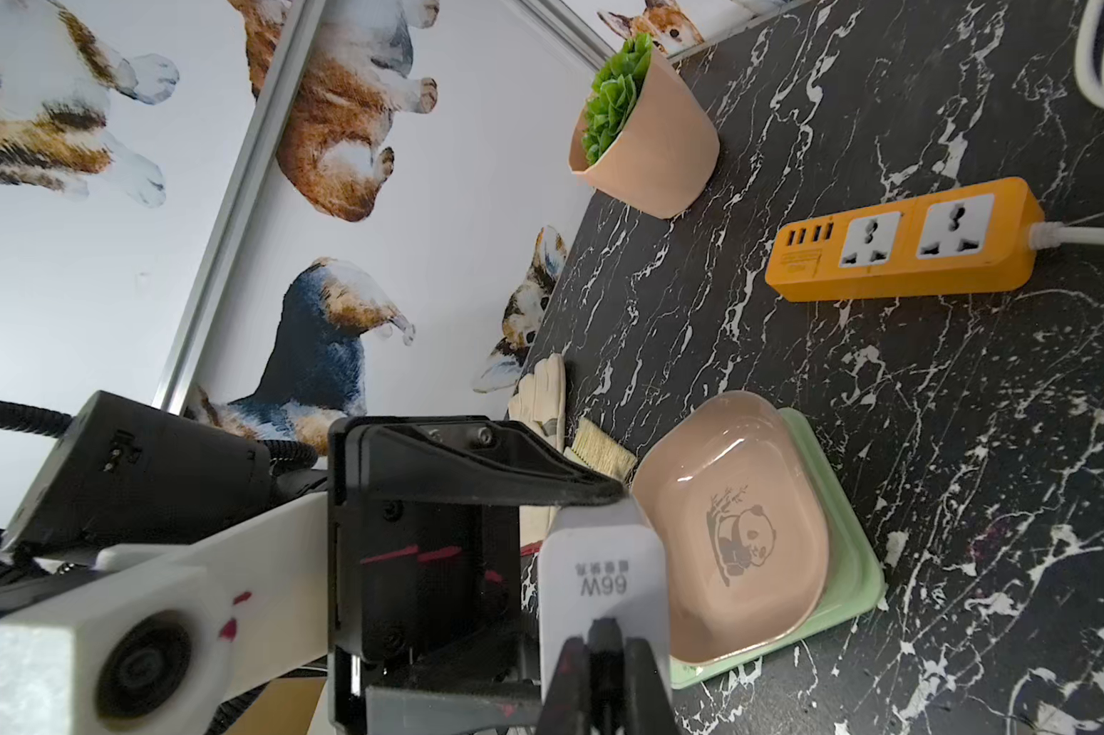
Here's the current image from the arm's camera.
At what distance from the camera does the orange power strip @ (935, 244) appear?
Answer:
28.1 centimetres
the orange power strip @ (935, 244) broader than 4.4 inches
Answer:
no
